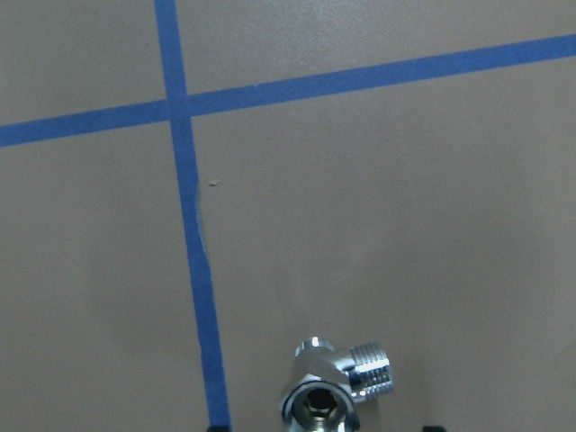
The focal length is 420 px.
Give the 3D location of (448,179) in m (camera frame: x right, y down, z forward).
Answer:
(0.074, -0.016, 0.191)

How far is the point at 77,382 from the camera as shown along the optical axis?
19.6cm

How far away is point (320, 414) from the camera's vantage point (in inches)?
5.56

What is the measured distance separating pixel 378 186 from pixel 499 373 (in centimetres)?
10.2

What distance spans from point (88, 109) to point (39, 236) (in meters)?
0.065

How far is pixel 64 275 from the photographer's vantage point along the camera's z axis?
7.74 inches

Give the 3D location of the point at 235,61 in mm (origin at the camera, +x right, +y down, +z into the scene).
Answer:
(-25, -72, 196)

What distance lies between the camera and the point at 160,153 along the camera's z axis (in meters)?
0.196

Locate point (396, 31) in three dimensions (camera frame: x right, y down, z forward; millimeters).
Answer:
(50, -85, 193)

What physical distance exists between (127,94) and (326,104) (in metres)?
0.094

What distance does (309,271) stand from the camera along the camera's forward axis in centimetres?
19.3

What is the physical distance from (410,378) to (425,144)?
10.8 centimetres

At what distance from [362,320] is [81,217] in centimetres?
14.1

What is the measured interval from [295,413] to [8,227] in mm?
160

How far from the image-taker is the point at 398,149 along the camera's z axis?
0.631 ft

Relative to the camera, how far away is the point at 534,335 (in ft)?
0.620

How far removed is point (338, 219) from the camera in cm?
19.3

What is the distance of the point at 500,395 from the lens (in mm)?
189
